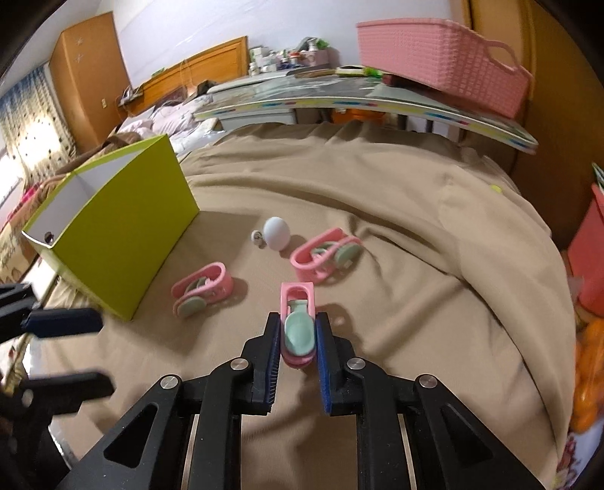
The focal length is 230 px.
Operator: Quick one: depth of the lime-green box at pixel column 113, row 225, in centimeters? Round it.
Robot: 13 cm, roughly.
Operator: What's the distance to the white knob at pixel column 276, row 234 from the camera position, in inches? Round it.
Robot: 7 in, roughly.
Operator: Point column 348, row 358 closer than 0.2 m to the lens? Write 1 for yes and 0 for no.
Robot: 1
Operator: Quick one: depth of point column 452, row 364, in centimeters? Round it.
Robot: It's 10 cm away.
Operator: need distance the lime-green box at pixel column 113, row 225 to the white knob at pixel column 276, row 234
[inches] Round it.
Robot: approx 5 in
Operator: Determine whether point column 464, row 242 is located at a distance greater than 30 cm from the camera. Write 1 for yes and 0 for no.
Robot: 0
